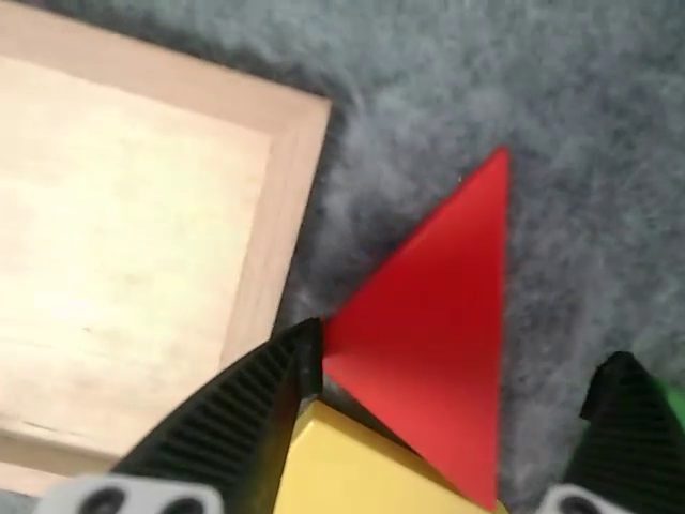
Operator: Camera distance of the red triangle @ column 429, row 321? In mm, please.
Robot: 115 millimetres
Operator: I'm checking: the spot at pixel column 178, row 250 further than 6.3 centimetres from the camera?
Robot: Yes
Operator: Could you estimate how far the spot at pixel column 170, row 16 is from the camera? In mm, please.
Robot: 104 millimetres
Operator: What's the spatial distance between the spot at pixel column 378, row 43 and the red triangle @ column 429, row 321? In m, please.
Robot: 0.064 metres
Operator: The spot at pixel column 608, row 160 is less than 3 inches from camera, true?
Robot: No
